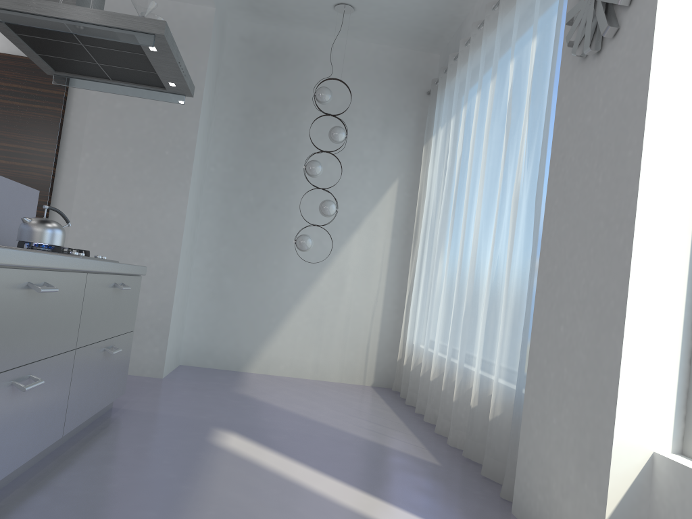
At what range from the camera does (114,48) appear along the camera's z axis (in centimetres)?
320

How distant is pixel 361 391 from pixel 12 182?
346 centimetres

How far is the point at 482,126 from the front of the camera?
4255 millimetres

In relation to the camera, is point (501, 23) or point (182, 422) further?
point (501, 23)

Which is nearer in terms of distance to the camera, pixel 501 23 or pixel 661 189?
pixel 661 189

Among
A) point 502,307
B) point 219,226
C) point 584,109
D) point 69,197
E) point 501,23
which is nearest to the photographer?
point 584,109

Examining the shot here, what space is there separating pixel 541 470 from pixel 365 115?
4.40 metres

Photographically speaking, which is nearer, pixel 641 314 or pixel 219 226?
pixel 641 314

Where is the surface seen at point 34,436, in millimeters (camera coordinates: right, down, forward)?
(-1240, 707, 2389)

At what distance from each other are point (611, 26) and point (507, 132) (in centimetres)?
120

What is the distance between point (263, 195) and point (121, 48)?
2893 mm

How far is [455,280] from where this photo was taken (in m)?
4.47

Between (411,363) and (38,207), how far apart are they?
343cm

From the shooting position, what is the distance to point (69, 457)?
8.96 feet

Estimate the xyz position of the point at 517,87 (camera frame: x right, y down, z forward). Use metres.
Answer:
(1.03, -1.03, 3.60)

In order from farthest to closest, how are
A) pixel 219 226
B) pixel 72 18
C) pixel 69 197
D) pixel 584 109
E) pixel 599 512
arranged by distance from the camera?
pixel 219 226 → pixel 69 197 → pixel 72 18 → pixel 584 109 → pixel 599 512

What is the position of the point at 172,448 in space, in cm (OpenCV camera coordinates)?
(-89, 97, 308)

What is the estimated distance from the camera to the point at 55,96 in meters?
4.95

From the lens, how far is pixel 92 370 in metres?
3.05

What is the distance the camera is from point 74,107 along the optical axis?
5.02 meters

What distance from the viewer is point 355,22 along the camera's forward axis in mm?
5791

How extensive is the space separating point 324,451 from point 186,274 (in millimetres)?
2692

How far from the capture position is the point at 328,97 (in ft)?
17.7
